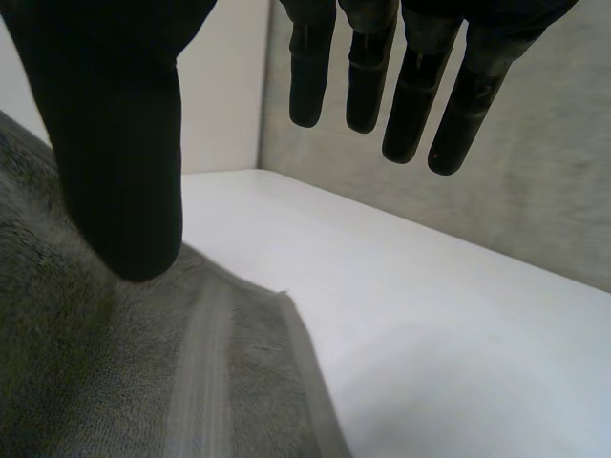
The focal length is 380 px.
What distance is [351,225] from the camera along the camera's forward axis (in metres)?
0.624

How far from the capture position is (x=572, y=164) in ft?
1.648

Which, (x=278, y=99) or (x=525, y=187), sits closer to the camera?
(x=525, y=187)

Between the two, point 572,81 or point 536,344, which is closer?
point 536,344

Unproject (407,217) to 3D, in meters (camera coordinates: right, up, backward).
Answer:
(0.194, 0.016, -0.695)

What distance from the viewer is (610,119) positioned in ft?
1.533

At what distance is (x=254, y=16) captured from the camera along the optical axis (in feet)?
2.701

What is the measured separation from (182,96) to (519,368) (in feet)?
2.406

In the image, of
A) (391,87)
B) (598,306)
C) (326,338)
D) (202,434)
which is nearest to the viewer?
(202,434)

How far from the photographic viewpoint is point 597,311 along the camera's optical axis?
43.9cm

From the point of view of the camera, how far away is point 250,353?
0.293 meters

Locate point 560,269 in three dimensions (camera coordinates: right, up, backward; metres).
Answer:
(0.369, -0.062, -0.532)

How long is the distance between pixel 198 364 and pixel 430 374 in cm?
17.8

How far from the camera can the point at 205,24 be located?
75.0cm

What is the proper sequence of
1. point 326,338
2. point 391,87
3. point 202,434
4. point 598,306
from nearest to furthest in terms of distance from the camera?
point 202,434 < point 326,338 < point 598,306 < point 391,87

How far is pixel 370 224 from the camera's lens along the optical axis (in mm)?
643

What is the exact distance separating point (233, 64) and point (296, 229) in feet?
1.518

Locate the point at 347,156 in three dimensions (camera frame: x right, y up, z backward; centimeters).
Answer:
(9.2, 14.2, -77.4)

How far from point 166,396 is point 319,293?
193 millimetres

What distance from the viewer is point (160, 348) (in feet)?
0.923

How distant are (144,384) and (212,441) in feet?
0.212

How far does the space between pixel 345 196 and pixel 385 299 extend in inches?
16.34

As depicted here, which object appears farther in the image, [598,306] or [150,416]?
[598,306]
